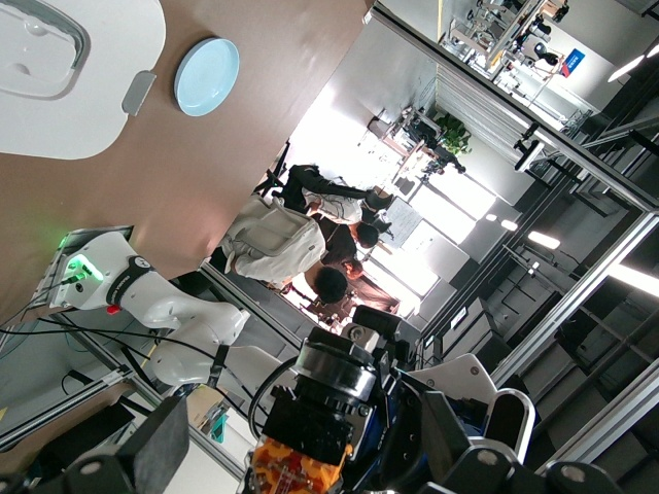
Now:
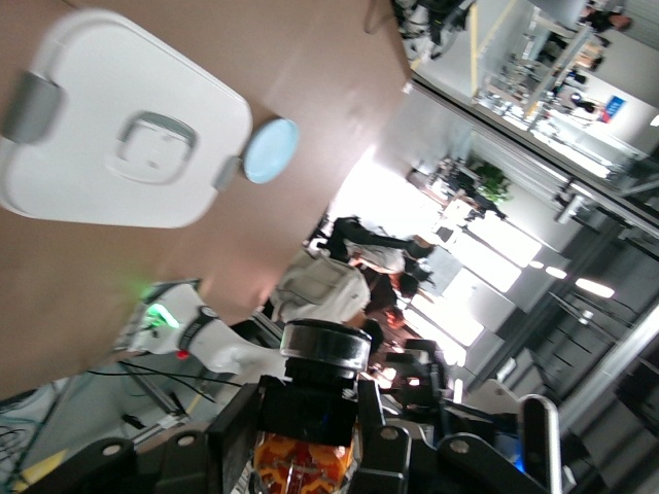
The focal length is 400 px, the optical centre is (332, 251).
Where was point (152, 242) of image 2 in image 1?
[64, 181]
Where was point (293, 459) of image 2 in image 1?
moved
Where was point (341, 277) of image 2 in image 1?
[297, 228]
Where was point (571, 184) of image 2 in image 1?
[534, 131]
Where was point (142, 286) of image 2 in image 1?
[59, 234]
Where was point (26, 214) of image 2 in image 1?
out of view
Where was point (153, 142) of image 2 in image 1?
[20, 36]
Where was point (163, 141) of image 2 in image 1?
[35, 36]
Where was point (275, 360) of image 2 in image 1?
[218, 314]
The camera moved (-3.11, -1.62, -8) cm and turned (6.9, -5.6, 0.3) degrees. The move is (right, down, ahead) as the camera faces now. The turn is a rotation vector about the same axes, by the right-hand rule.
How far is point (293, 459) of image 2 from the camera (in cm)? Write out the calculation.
Same point in image 1: it moved, so can't triangulate
Depth ~ 13.7 cm
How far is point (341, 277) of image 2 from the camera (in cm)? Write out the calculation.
Same point in image 1: (297, 228)
Lens distortion: small
Corrected for the turn = (297, 228) rotated by (-6.9, 5.6, -0.3) degrees = (336, 276)
Disparity in x = 336 - 341 = -5 px, too small to triangulate
Depth ~ 224.5 cm
